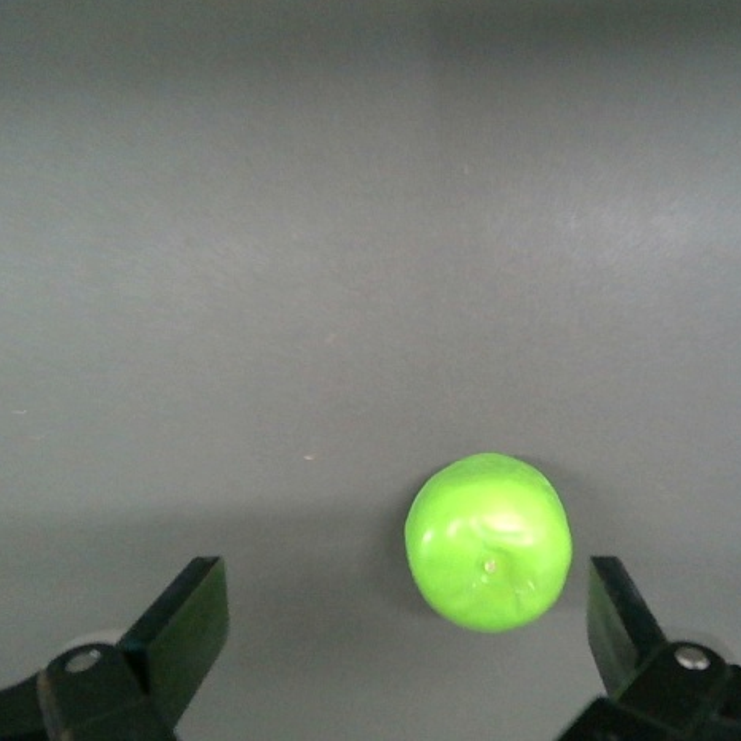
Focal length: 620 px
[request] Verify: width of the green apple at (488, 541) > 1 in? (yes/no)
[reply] Yes
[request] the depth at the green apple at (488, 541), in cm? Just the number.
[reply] 25.1
